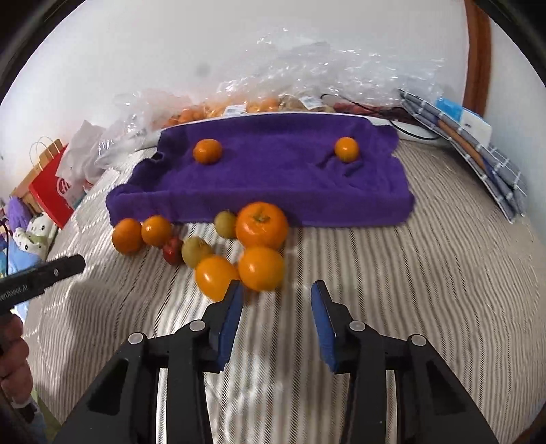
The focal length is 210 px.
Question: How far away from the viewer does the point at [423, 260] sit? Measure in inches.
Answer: approx. 6.2 in

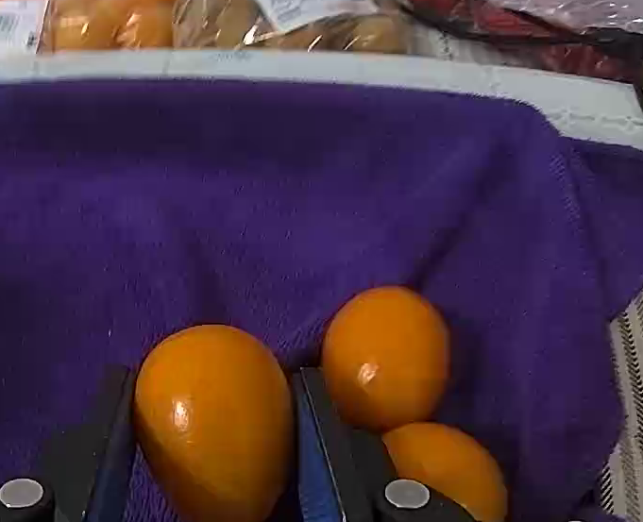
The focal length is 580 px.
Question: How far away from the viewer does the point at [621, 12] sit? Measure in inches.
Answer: approx. 7.4 in

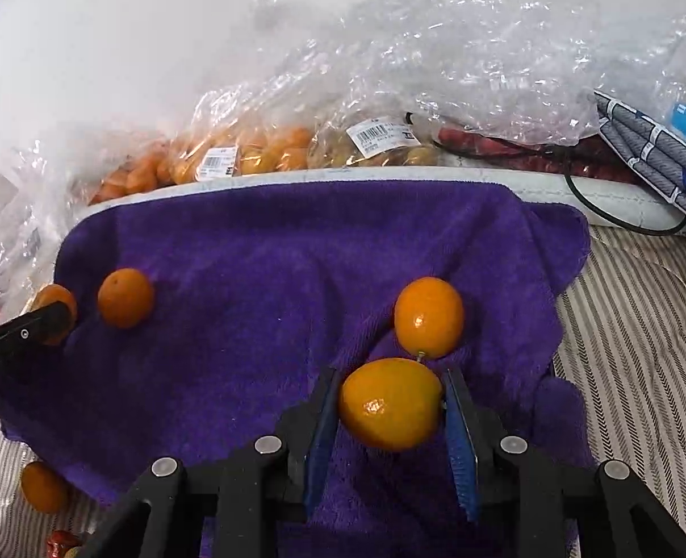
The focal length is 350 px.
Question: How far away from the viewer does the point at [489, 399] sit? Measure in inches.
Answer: approx. 4.9 in

